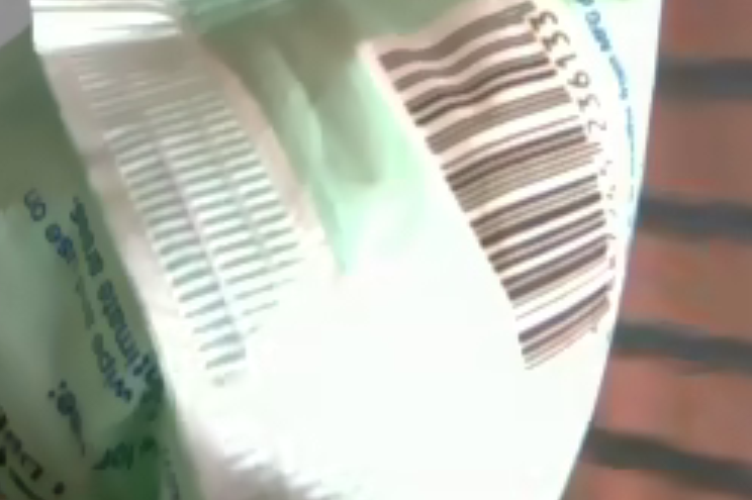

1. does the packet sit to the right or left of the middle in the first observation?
left
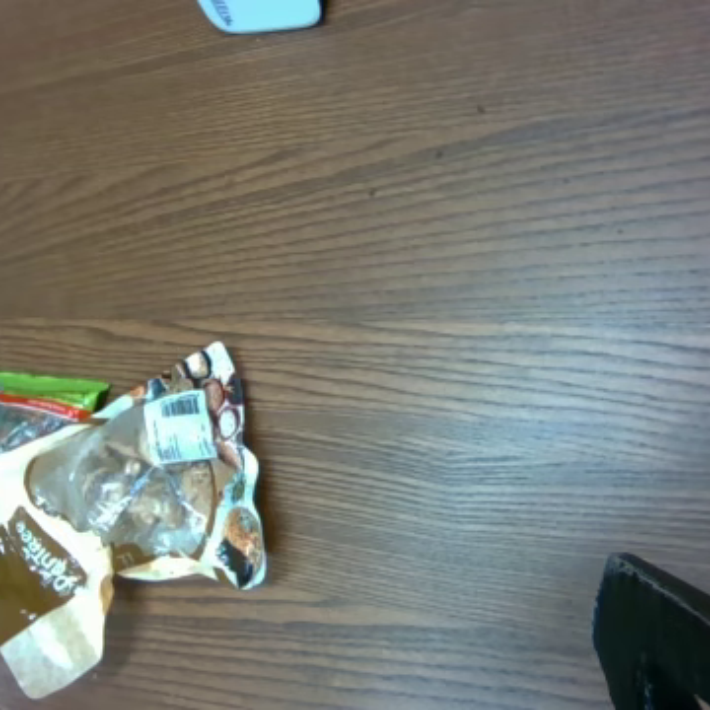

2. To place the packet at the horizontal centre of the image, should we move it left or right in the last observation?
right
